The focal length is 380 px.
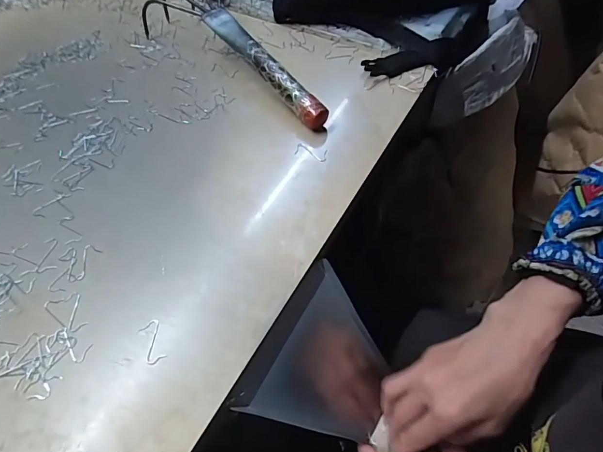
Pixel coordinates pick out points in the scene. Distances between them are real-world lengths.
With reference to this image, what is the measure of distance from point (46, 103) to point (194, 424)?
16.54 inches

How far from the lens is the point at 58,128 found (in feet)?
1.429

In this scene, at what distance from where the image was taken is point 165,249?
1.137ft

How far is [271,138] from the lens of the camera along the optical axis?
16.42 inches

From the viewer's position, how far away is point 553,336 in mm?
294

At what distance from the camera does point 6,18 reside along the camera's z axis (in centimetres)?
56.1

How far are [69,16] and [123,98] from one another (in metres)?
0.227

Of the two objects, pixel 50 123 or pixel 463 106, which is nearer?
pixel 50 123

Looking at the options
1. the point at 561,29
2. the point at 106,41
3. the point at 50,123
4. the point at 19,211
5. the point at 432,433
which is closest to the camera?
the point at 432,433

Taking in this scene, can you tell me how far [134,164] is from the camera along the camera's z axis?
0.403m

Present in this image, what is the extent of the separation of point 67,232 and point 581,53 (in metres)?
1.782

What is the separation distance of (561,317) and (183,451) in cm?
29.3

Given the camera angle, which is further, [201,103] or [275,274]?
[201,103]

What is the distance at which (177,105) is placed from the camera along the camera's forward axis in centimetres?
45.4

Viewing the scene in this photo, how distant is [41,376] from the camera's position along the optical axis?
0.285 metres

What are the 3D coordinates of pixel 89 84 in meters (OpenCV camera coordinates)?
(-0.270, -0.179, 0.476)

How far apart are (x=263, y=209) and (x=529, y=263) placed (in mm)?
235

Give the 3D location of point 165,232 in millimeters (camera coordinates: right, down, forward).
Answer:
(-130, 6, 357)

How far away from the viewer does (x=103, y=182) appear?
0.391 metres

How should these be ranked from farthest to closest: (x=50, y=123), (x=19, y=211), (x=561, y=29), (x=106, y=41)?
(x=561, y=29)
(x=106, y=41)
(x=50, y=123)
(x=19, y=211)

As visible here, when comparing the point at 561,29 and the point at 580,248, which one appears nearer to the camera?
the point at 580,248

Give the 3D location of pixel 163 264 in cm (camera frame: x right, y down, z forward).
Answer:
(-12.5, 3.5, 33.8)

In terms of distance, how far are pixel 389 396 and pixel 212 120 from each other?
1.127ft
